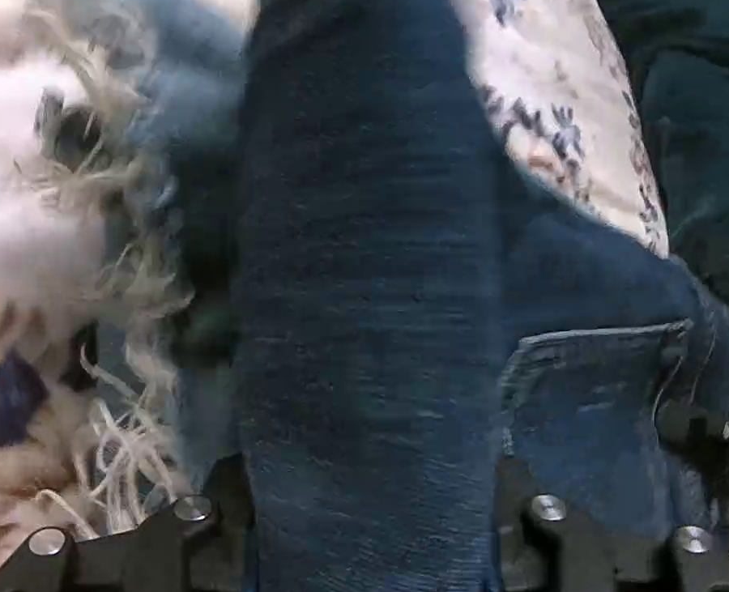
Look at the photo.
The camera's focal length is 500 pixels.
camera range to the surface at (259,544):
7.6 centimeters.
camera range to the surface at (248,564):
7.2 centimeters.
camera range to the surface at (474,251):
7.8 centimeters.
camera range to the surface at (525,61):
33.9 centimeters.
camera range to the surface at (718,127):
39.9 centimeters.
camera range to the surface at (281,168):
8.2 centimeters.
